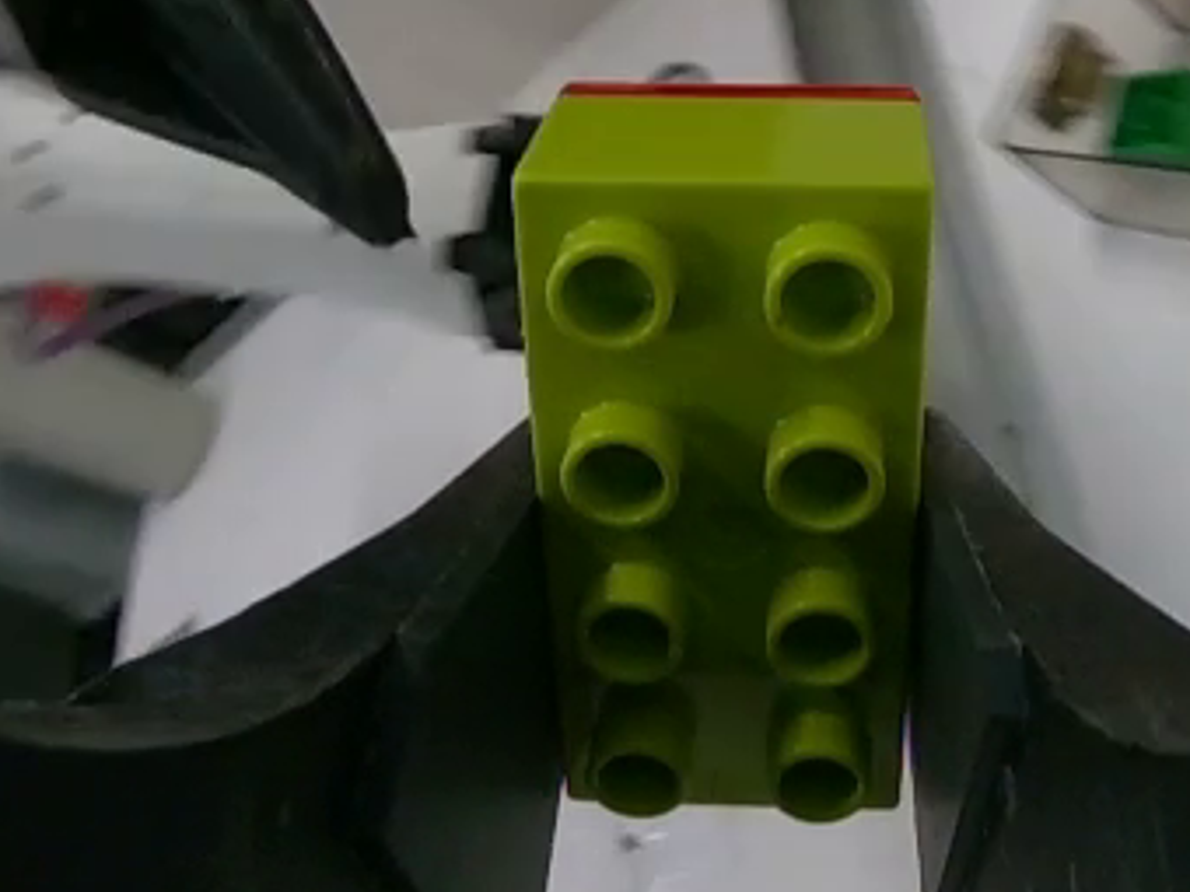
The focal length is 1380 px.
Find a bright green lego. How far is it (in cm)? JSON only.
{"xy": [722, 239], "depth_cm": 10.4}
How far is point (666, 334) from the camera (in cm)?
10.8
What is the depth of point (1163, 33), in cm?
50.9
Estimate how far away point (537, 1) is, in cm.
78.4
